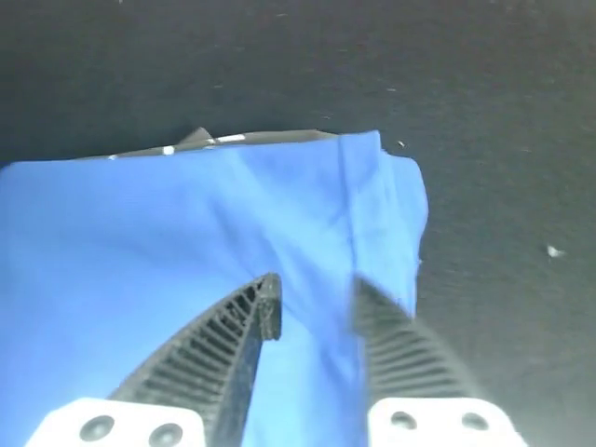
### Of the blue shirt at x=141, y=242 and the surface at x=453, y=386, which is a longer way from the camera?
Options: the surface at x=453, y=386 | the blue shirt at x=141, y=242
the blue shirt at x=141, y=242

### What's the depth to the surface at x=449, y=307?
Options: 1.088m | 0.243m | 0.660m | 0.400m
0.243m

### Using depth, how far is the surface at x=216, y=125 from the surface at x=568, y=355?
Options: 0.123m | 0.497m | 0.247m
0.247m

